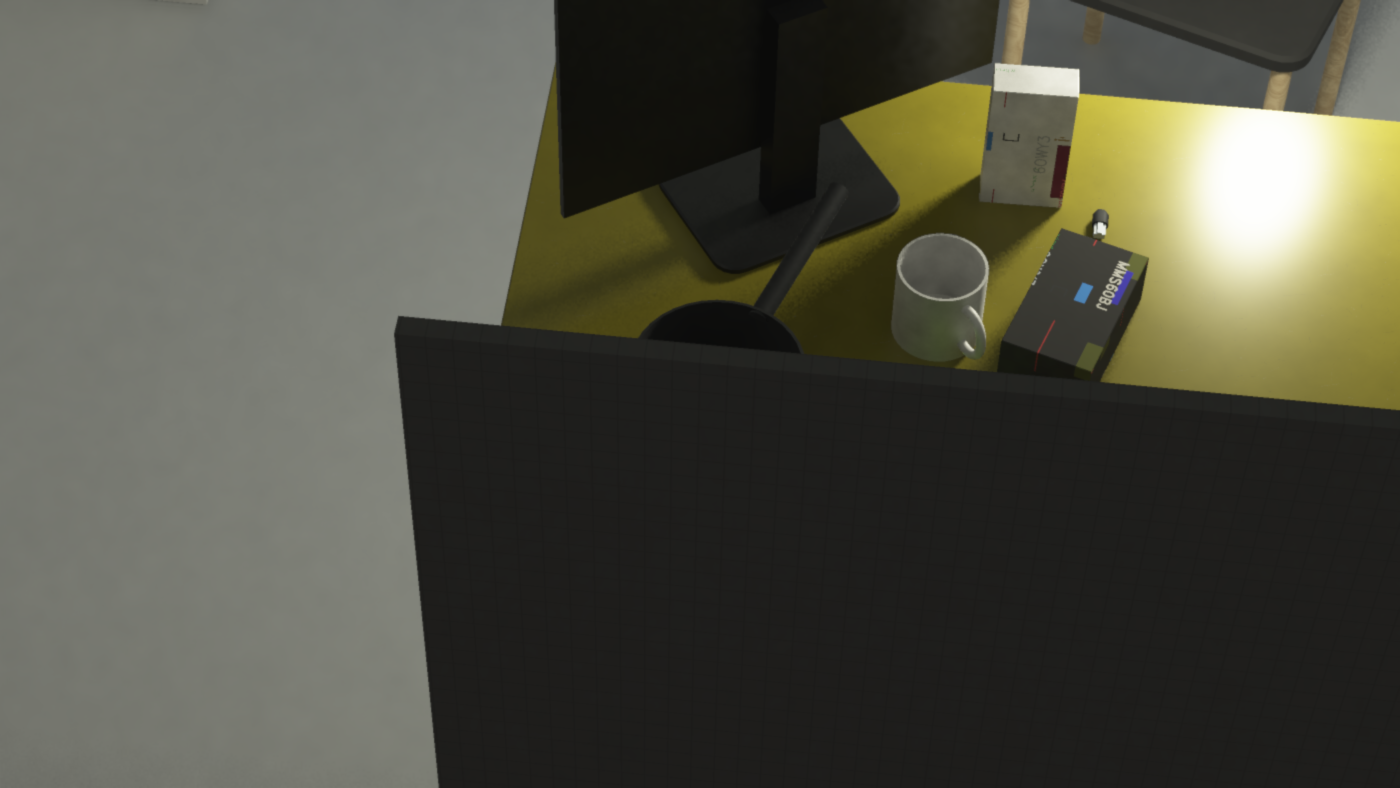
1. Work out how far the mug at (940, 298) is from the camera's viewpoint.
3.03m
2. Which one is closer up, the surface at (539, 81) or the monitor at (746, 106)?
The monitor at (746, 106)
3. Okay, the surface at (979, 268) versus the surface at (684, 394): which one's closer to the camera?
The surface at (684, 394)
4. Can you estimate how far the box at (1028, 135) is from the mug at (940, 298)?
0.19m
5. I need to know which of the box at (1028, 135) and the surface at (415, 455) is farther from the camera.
The box at (1028, 135)
